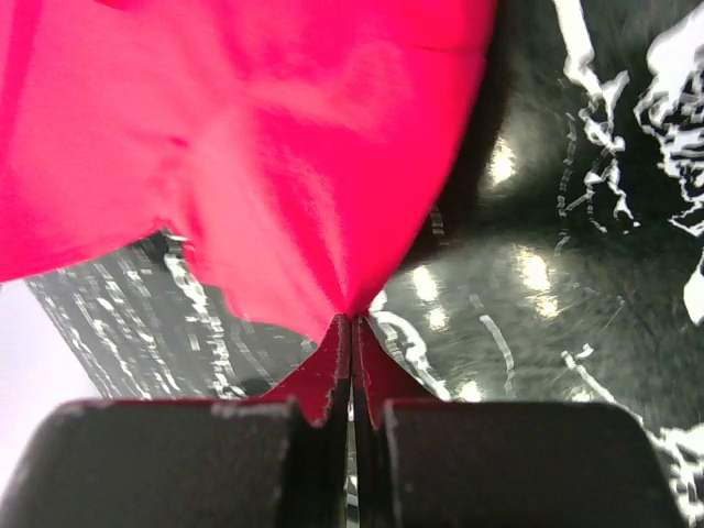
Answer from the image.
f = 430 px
Looking through the camera, the surface at 275,283 is about 0.23 m away.
Seen from the camera, the surface at 8,359 lies at a depth of 0.70 m.
From the lens, the surface at 457,435 is about 0.03 m away.
Out of the surface at 391,293 and the surface at 33,319, closest to the camera is the surface at 391,293.
As the crow flies, the surface at 275,283 to the surface at 457,435 is 0.21 m.
distance from the surface at 521,229 to the surface at 391,293 is roughly 0.07 m
